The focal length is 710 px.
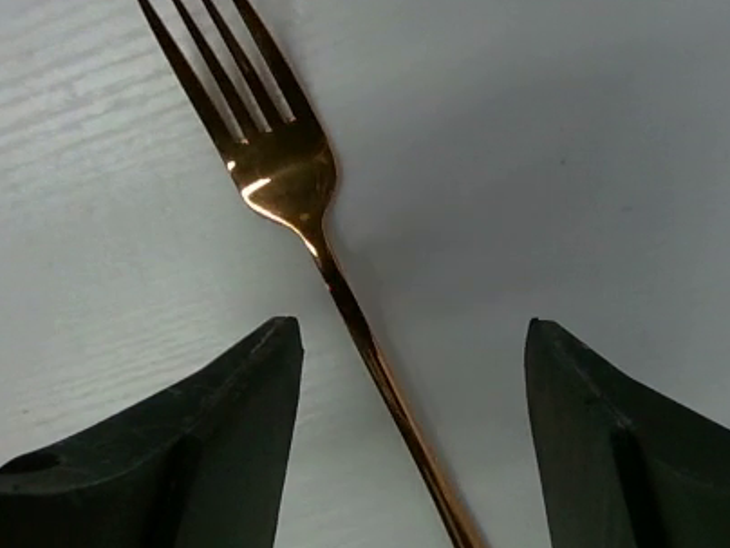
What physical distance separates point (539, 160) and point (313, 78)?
0.183 ft

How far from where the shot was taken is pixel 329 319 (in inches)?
6.97

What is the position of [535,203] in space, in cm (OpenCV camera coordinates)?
(4.1, -1.7, 16.9)

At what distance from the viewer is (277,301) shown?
0.175 meters

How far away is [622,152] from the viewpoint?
6.51 inches

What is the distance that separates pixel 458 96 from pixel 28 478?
12.2 cm

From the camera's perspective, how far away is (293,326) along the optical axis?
141 millimetres

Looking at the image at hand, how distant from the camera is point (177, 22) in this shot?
0.503 ft

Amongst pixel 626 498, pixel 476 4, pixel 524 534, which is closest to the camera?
pixel 626 498

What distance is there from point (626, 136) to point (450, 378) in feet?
0.243

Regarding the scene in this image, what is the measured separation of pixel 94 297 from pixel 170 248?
0.022 metres

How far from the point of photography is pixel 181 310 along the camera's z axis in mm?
175

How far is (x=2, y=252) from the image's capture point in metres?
0.169

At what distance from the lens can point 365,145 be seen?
163 millimetres

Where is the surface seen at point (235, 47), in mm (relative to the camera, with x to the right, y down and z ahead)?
(-28, -49, 155)

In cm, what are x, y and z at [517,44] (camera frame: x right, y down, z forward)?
(3.5, -5.2, 15.7)

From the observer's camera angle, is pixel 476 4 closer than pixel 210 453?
No

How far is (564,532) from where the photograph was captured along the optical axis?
0.354 ft

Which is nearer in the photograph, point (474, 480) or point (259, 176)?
point (259, 176)

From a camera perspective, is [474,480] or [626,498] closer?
[626,498]

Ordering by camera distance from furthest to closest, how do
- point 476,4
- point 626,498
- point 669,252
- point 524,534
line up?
point 524,534, point 669,252, point 476,4, point 626,498

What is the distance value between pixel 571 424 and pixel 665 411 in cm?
1.4

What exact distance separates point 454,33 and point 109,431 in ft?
0.364
